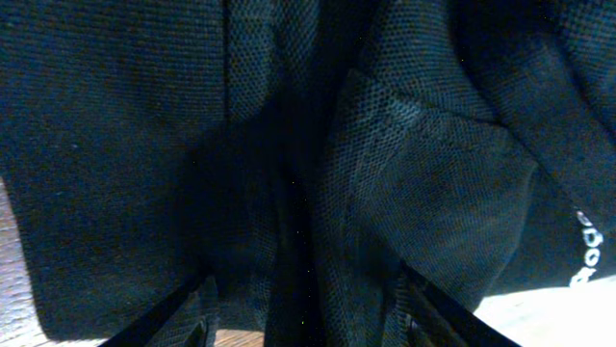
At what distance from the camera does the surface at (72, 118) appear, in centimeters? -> Around 6.2 centimeters.
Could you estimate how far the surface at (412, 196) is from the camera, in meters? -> Close to 0.084 meters.
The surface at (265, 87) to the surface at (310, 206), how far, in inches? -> Looks like 1.1 inches.
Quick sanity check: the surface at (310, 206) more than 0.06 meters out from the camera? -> yes
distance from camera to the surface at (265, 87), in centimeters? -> It's 6.5 centimeters away.
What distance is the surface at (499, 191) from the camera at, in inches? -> The depth is 3.6 inches.
